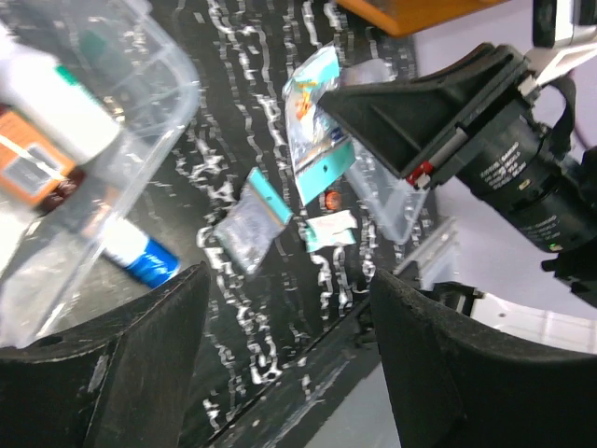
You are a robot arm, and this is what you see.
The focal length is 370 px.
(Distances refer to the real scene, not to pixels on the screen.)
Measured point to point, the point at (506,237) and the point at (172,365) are 31.6 in apart.
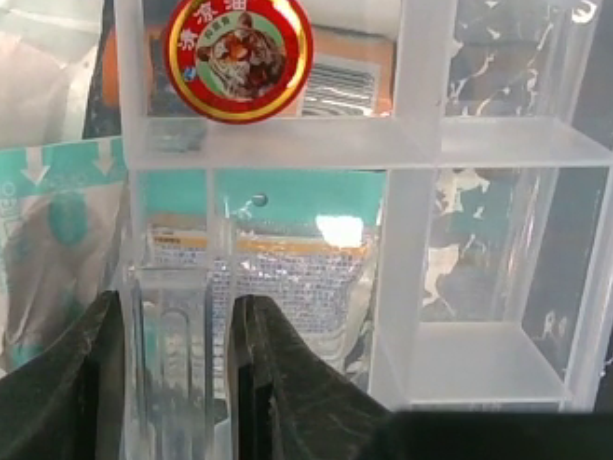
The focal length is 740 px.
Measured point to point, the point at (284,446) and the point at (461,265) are 9.1 in apart.
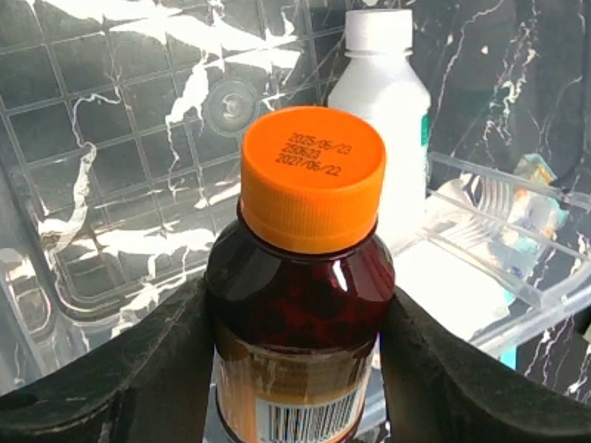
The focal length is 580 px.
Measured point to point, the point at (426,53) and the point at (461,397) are 10.0 in apart.
